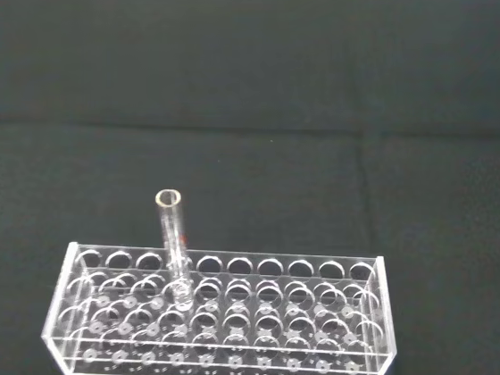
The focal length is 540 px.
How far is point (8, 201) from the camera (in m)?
0.561
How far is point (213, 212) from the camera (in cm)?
55.3
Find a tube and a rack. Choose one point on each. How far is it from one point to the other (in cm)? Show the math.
Tube: pixel (169, 245), depth ≈ 40.1 cm
Rack: pixel (219, 321), depth ≈ 45.8 cm
Difference across the image ≈ 7.7 cm
Depth difference = 45.8 - 40.1 = 5.7 cm
Straight-line distance = √(difference across the image² + depth difference²) = √(7.7² + 5.7²) = 9.6 cm
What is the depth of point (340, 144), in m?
0.616
